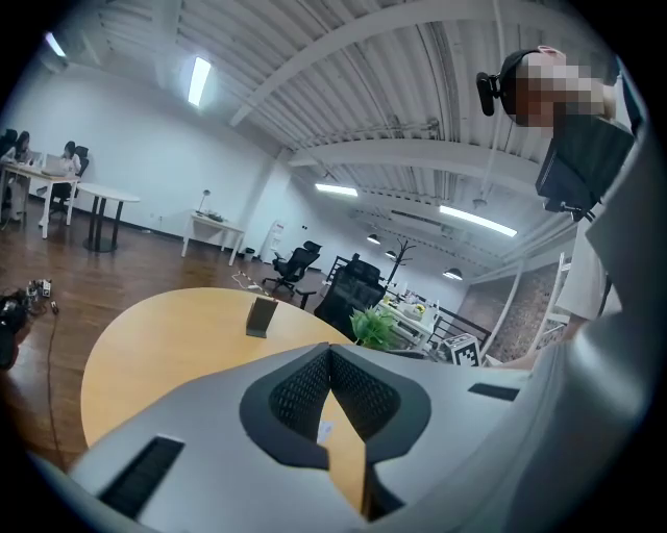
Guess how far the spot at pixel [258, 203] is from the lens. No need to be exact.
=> Its depth is about 349 cm.
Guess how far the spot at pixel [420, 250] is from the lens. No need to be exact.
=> Its depth is about 474 cm.
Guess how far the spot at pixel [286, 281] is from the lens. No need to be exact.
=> Its depth is about 306 cm.
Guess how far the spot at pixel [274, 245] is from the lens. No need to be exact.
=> Its depth is about 417 cm.
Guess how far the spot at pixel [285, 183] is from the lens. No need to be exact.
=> Its depth is about 378 cm.
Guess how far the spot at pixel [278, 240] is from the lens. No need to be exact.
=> Its depth is about 422 cm.
